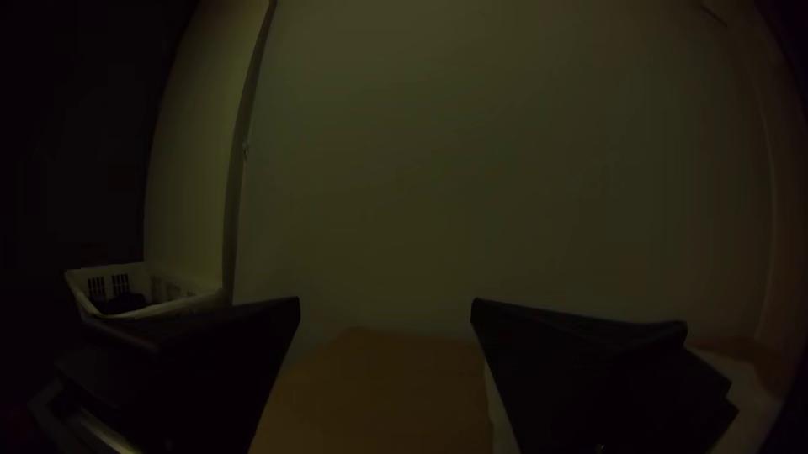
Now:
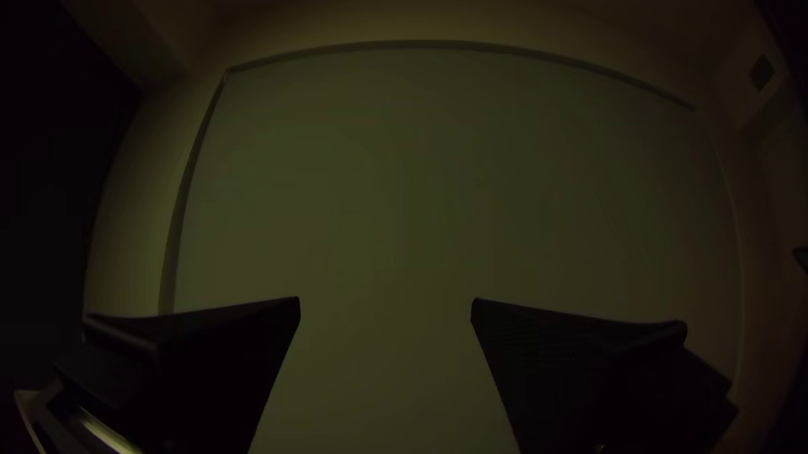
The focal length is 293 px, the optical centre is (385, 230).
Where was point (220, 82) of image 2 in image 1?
out of view
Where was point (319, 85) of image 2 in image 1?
out of view
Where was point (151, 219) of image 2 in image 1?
[227, 72]
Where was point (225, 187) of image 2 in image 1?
[301, 31]
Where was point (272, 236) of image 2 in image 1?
[348, 56]
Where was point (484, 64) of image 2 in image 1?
out of view
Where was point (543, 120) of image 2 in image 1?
out of view
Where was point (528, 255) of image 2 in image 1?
[566, 71]
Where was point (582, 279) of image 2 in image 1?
[617, 101]
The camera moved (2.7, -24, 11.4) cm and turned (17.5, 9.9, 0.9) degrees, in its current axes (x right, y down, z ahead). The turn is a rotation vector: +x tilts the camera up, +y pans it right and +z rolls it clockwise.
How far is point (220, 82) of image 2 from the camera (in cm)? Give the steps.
In image 1: out of view, so can't triangulate
Depth by eye ≈ 76.7 cm
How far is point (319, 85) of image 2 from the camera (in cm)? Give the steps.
In image 1: out of view, so can't triangulate
Depth by eye ≈ 70.0 cm
